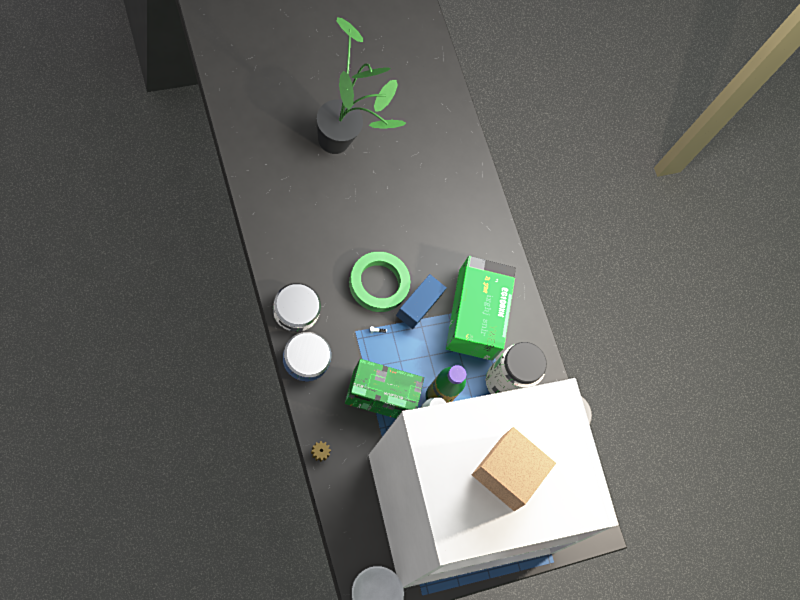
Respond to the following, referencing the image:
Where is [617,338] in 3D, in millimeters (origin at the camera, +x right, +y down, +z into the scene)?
(609, 108, 3279)

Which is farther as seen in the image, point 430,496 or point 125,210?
point 125,210

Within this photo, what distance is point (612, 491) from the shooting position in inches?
122.81

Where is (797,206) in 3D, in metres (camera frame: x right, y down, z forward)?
(1.206, -0.284, 3.553)

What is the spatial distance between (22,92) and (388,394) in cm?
167.5

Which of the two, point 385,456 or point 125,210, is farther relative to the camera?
point 125,210

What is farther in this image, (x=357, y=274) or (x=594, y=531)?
(x=357, y=274)

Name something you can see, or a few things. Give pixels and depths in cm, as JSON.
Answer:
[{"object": "box", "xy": [383, 389], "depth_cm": 205.3}]

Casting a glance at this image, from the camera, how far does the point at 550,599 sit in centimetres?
298.6

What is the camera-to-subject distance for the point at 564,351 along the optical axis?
3.232 metres

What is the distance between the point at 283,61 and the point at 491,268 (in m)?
0.597

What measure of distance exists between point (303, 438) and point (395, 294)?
1.049 feet

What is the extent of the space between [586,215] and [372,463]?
155.0 centimetres

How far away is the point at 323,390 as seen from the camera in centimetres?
210.9

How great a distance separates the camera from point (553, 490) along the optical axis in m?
1.810

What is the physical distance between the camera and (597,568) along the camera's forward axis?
303.8 centimetres

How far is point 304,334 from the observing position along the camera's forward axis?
2.101 m

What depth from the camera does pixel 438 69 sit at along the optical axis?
7.846 feet
